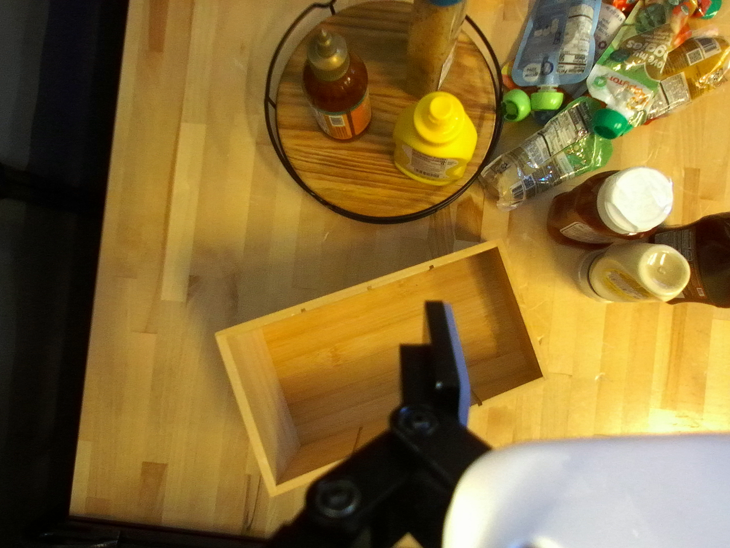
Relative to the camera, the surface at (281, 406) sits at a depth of 21.4 inches.
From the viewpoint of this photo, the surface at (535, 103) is 21.3 inches away.
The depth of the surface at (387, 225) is 22.6 inches.
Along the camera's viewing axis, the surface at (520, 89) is 22.1 inches out.
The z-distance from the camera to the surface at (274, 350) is 22.2 inches.
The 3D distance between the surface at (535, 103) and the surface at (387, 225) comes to 7.7 inches.
